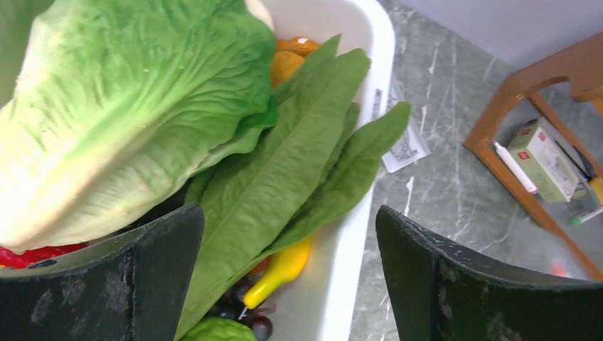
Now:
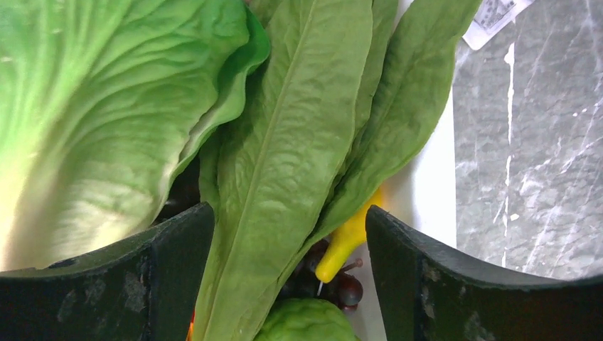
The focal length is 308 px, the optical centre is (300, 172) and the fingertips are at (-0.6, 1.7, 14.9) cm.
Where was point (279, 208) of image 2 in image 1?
[251, 222]
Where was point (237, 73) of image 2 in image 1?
[251, 128]
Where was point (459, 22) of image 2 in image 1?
[385, 145]
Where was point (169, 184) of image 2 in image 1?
[185, 180]
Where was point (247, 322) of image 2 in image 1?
[187, 314]
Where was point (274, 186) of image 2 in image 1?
[253, 206]
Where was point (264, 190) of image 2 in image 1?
[245, 206]
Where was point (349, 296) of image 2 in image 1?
[260, 331]
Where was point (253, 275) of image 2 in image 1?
[212, 270]
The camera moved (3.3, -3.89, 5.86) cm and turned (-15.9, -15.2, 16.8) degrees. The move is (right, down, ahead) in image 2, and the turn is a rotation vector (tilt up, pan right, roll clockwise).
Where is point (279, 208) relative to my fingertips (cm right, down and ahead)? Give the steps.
Same point in image 1: (251, 222)
Lens distortion: small
Corrected for the turn = (251, 222) rotated by (15.9, 15.2, -16.8) degrees = (337, 137)
Shift in y = 137 - 208 = -71 px
Pixels from centre = 137 - 172 = -35 px
Depth = (focal length × move down - pixels from centre × move ahead) / shift = (308 × (-3.89) - (-35) × 5.86) / (-71) = (-1198.12 - (-205.1)) / (-71) = -993.02 / (-71) = 14.0 cm
Right of the camera = (x - centre x) × depth / focal length = (279 - 300) × 14.0 / 308 = -1.0 cm
Down from the camera = (y - centre y) × depth / focal length = (208 - 172) × 14.0 / 308 = 1.6 cm
Offset = (right, down, depth) - fingertips = (-1.0, 1.6, 14.0) - (-0.6, 1.7, 14.9) = (-0.4, -0.1, -0.9) cm
Between the fingers? yes
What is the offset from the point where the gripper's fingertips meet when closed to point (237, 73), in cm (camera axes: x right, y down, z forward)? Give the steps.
Same point in image 1: (251, 128)
Lens distortion: small
Corrected for the turn = (251, 128) rotated by (15.9, 15.2, -16.8) degrees = (307, 42)
Shift in x = 307 - 237 = 70 px
Pixels from centre = 307 - 300 = 7 px
Depth = (focal length × move right - pixels from centre × move ahead) / shift = (308 × 3.3 - 7 × 5.86) / 70 = (1016.4 - 41.02) / 70 = 975.38 / 70 = 13.9 cm
Right of the camera = (x - centre x) × depth / focal length = (237 - 300) × 13.9 / 308 = -2.8 cm
Down from the camera = (y - centre y) × depth / focal length = (73 - 172) × 13.9 / 308 = -4.5 cm
Offset = (right, down, depth) - fingertips = (-2.8, -4.5, 13.9) - (-0.6, 1.7, 14.9) = (-2.2, -6.2, -1.0) cm
Between the fingers? no
